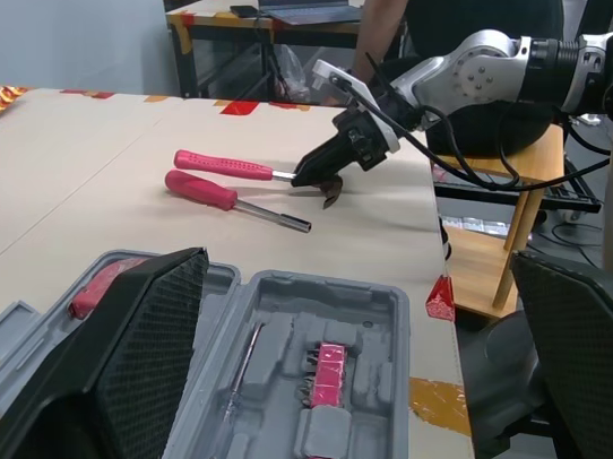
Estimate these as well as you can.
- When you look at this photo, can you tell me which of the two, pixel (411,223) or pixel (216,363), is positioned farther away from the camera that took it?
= pixel (411,223)
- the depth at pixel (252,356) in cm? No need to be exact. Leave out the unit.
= 29
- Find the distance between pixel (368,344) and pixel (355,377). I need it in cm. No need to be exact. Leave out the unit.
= 3
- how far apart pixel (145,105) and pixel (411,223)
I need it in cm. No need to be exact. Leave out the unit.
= 50
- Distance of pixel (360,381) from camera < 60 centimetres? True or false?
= True.
